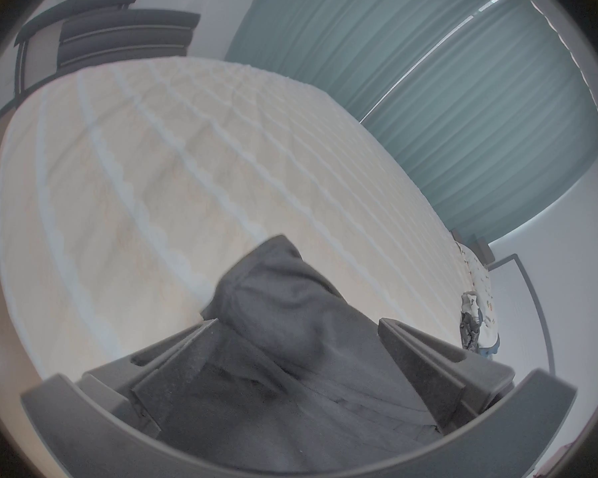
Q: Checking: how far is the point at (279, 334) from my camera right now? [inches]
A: I'd say 4.9 inches.
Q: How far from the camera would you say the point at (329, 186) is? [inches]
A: 11.6 inches from the camera.
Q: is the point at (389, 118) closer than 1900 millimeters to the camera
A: yes
